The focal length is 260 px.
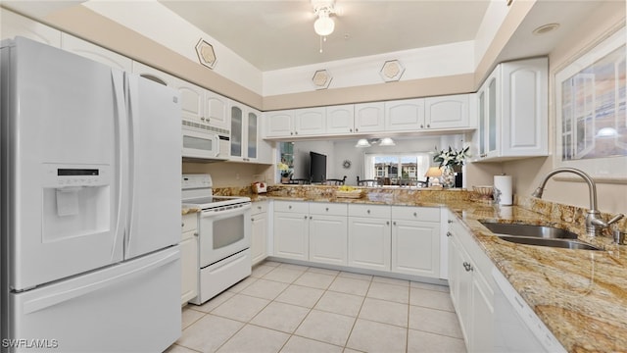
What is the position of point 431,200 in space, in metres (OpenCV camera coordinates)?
(1.40, 0.28, 3.06)

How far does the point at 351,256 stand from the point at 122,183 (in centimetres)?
235

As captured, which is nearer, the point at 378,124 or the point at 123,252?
the point at 123,252

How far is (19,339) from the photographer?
1018mm

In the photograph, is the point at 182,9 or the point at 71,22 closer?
the point at 71,22

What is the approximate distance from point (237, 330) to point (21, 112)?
1765 millimetres

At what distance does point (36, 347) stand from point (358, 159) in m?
6.15

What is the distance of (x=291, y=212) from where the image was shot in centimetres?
326

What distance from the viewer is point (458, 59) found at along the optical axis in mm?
2885

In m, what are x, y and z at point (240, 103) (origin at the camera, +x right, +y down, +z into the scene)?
(-0.91, -0.91, 3.23)

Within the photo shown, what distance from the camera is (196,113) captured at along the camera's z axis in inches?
101

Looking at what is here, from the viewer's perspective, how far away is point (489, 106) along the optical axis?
2.31 meters

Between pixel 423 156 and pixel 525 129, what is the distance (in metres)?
4.39

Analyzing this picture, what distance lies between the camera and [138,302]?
4.74ft

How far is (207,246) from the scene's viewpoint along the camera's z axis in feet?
7.48

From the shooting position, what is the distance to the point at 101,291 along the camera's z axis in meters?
1.26

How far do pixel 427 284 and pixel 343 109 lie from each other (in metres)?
2.25

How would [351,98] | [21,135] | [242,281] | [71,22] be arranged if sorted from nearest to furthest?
[21,135]
[71,22]
[242,281]
[351,98]

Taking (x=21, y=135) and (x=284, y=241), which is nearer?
(x=21, y=135)

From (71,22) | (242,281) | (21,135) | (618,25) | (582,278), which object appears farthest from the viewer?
(242,281)

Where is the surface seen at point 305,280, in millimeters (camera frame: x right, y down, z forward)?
(-90, 1134, 2805)

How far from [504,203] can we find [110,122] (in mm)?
3001

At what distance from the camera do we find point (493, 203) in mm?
2516
